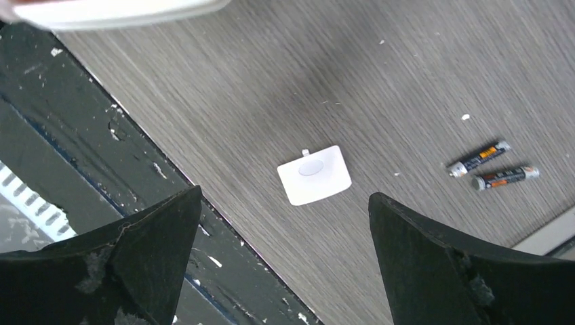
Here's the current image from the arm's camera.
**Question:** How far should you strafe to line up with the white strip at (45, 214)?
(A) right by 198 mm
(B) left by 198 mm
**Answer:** B

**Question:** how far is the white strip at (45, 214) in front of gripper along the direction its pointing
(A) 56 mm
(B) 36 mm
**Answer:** B

